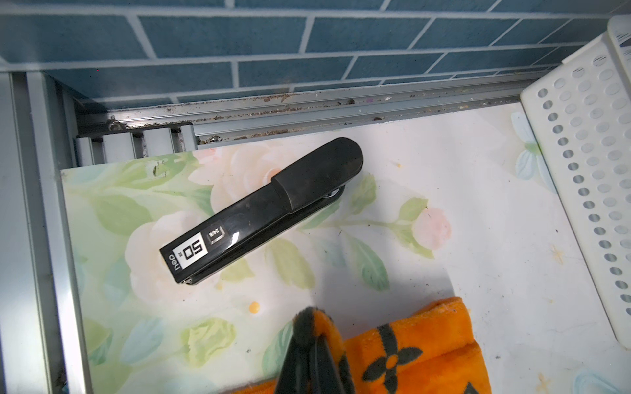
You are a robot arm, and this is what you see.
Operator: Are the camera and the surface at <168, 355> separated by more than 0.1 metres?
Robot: yes
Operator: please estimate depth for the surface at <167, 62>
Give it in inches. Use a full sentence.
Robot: The surface at <167, 62> has a depth from the camera of 7.4 inches.
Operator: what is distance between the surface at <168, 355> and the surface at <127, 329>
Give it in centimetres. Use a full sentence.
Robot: The 3D distance between the surface at <168, 355> and the surface at <127, 329> comes to 3.3 centimetres.
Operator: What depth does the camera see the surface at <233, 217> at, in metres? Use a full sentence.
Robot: The range from the camera to the surface at <233, 217> is 0.144 metres.
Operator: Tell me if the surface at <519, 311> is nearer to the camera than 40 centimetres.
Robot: yes
